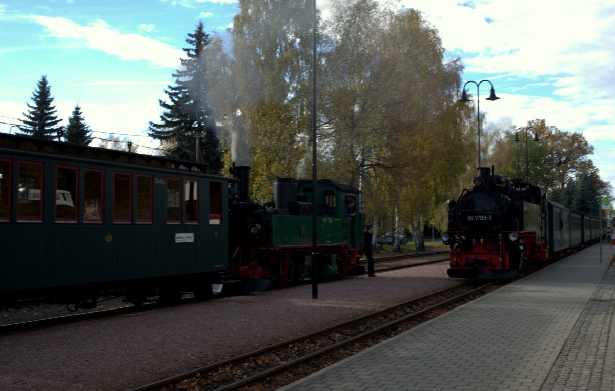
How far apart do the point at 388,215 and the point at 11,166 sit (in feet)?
85.7

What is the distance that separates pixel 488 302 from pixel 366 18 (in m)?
18.3

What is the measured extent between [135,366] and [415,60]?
24.7 meters

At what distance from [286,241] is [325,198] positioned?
2851mm

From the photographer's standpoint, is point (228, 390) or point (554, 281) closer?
point (228, 390)

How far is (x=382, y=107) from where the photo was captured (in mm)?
25922

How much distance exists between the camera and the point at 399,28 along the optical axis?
29812 mm

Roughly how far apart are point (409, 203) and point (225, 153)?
925cm

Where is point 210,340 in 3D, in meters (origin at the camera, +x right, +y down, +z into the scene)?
(-1.43, 2.14, 8.45)

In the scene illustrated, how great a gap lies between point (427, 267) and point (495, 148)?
100 feet

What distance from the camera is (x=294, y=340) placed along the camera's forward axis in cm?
831

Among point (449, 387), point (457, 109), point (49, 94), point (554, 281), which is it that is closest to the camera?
point (449, 387)

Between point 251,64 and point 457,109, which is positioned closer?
point 251,64

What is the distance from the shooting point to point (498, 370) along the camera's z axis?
647cm

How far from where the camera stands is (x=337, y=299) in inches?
522

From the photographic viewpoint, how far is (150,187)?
1108 cm

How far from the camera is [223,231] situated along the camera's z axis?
43.6ft

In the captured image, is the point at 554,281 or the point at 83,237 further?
the point at 554,281

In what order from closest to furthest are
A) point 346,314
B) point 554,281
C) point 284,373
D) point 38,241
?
point 284,373 → point 38,241 → point 346,314 → point 554,281

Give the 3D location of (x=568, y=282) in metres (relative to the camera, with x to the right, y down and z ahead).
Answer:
(7.48, 2.50, 16.38)

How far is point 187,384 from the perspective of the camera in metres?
6.30

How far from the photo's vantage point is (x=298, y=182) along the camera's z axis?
17719mm

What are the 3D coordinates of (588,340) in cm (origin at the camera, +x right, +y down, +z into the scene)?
(404, 209, 823)
